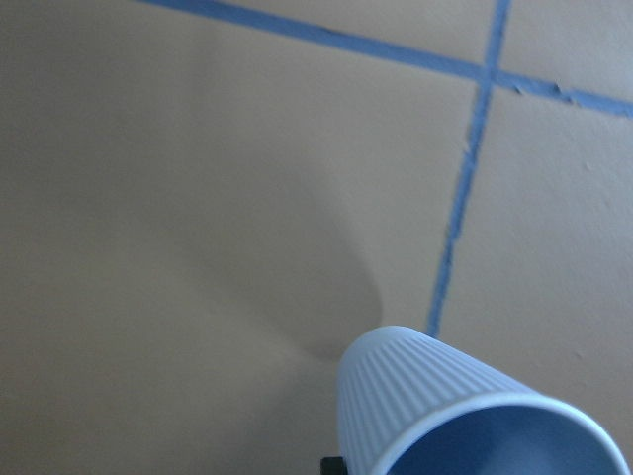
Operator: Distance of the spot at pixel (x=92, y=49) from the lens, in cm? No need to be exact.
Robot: 24 centimeters.
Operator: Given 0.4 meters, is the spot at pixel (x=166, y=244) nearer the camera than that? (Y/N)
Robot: Y.
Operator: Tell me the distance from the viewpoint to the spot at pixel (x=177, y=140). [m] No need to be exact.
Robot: 0.25 meters.
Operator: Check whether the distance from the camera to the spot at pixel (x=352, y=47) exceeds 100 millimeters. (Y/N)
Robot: Y.
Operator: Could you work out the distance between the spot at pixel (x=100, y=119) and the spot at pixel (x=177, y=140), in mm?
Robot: 40 millimeters.
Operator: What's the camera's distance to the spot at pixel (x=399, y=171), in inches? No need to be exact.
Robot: 11 inches.
